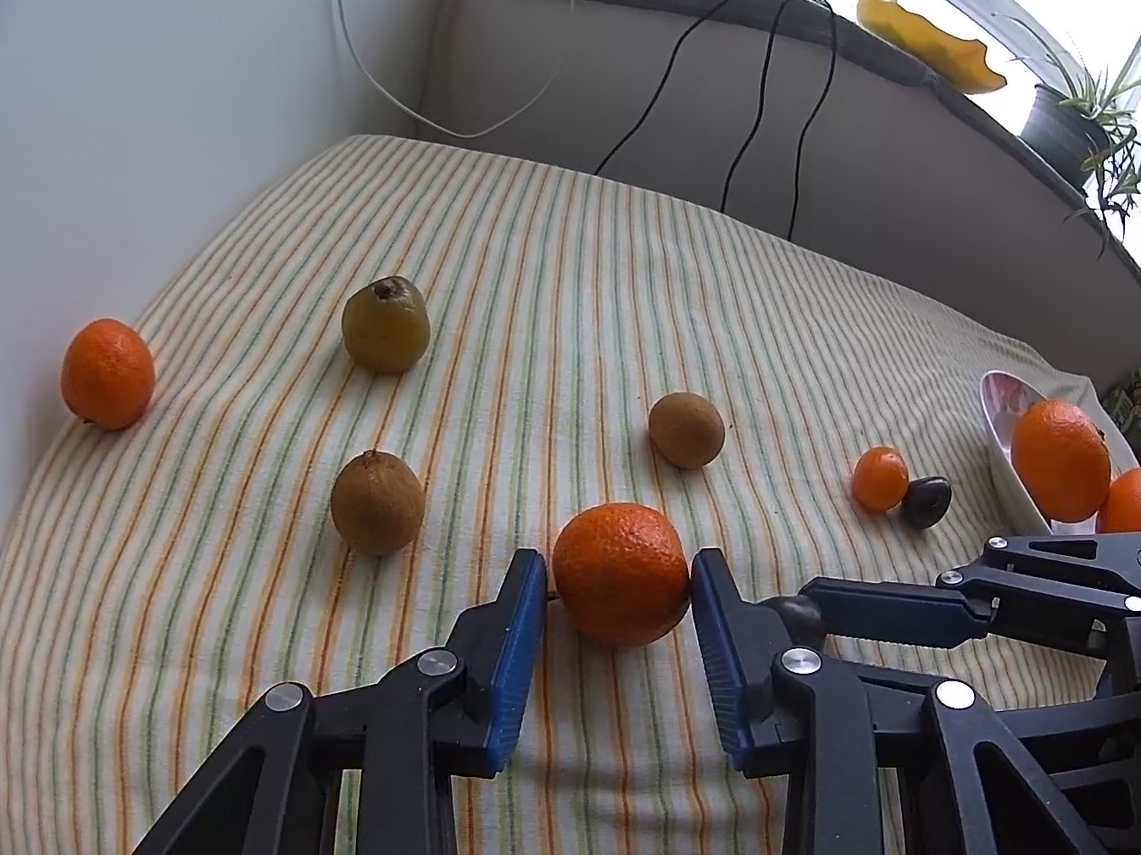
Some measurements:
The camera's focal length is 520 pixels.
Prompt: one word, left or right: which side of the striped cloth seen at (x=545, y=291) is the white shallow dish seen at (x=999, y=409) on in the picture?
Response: Right

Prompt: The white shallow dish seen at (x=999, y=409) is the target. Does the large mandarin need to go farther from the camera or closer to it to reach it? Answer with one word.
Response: Farther

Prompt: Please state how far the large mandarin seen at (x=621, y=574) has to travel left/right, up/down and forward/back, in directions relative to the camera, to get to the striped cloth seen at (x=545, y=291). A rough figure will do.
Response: Left: 3 cm, up: 9 cm, forward: 11 cm

